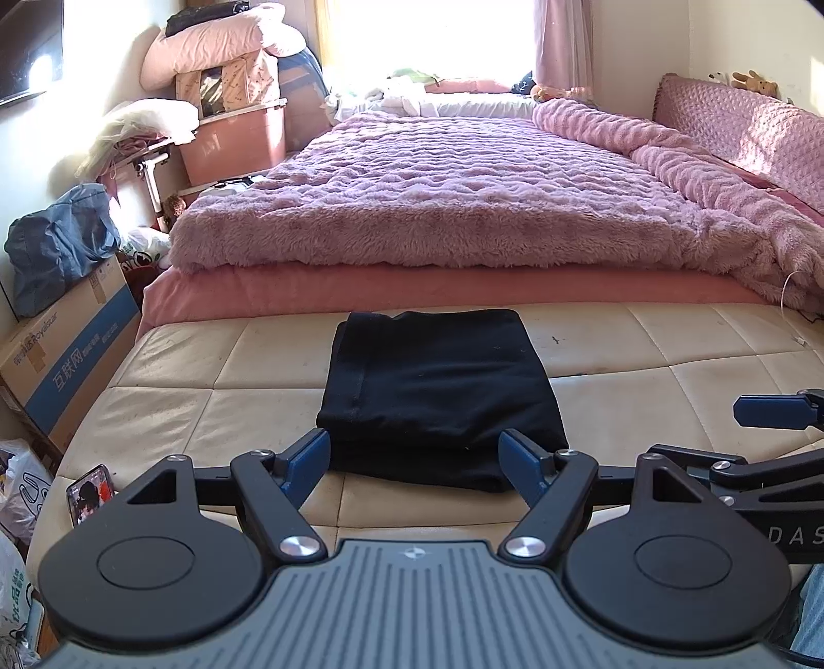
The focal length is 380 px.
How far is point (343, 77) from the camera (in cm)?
193.9
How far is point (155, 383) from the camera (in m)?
0.458
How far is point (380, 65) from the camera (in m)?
1.979
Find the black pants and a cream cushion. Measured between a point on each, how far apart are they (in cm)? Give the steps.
Black pants: pixel (437, 390), depth ≈ 37.7 cm
Cream cushion: pixel (669, 407), depth ≈ 36.8 cm
Difference across the image ≈ 27.7 cm
Depth difference = 37.7 − 36.8 = 0.9 cm
Distance = √(difference across the image² + depth difference²) = √(27.7² + 0.9²) = 27.7 cm
